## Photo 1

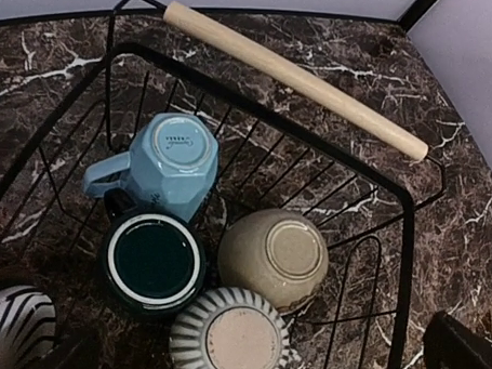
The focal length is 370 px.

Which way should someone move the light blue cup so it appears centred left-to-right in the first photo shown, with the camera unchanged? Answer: right
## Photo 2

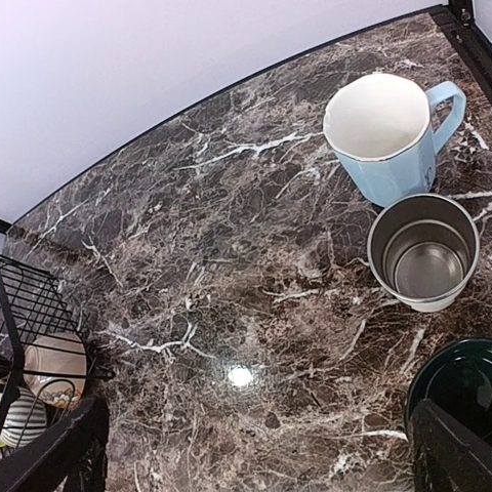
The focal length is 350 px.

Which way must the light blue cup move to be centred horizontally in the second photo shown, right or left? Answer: left
